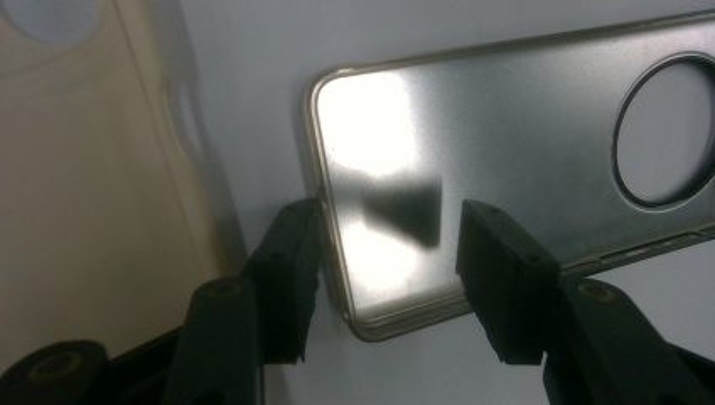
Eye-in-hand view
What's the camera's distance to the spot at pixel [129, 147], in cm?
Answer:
About 9.0cm from the camera.
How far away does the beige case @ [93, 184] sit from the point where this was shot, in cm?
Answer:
8.9cm from the camera.
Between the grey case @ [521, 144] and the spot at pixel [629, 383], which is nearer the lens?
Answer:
The spot at pixel [629, 383].
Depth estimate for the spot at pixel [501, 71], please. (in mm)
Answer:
Close to 112mm.
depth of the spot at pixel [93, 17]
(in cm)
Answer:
It's about 8.2cm away.
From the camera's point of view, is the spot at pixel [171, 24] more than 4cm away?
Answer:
yes
